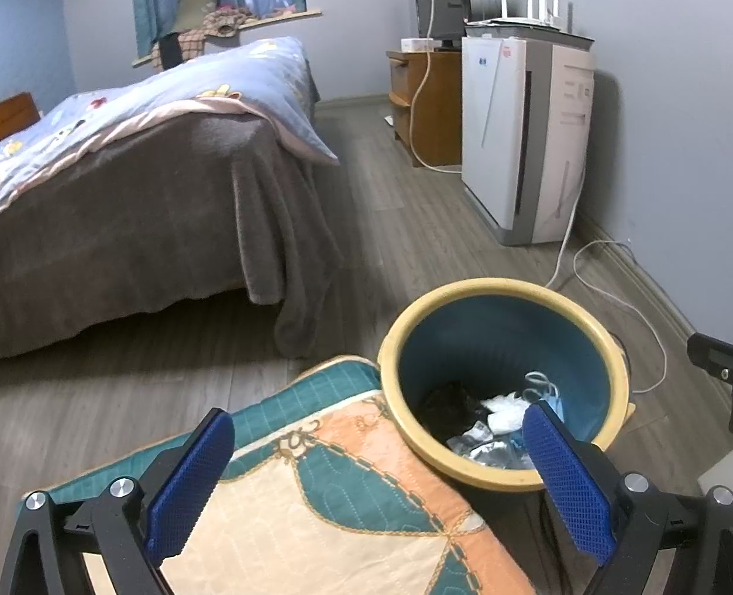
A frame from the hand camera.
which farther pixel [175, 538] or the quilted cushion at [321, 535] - the quilted cushion at [321, 535]
